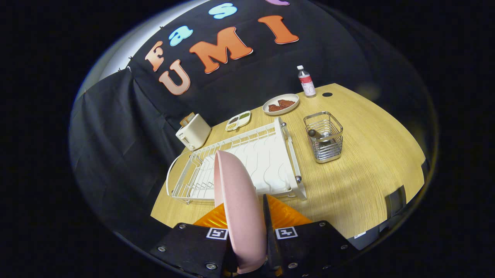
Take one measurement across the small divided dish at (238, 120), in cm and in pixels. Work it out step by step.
Actual size ≈ 16.1 cm
Edges: (225, 127), (251, 115)
Size in the image = √((251 - 225)² + (127 - 115)²) = 29 px
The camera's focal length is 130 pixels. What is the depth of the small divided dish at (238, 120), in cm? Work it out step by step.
Distance from the camera = focal length × actual size / size in the image = 130 × 16.1 / 29 = 72.2 cm
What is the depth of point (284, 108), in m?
0.546
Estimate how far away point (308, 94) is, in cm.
52.7
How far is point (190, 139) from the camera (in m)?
0.635
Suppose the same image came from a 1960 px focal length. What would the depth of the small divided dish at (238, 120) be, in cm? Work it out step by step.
Distance from the camera = focal length × actual size / size in the image = 1960 × 16.1 / 29 = 1088.1 cm
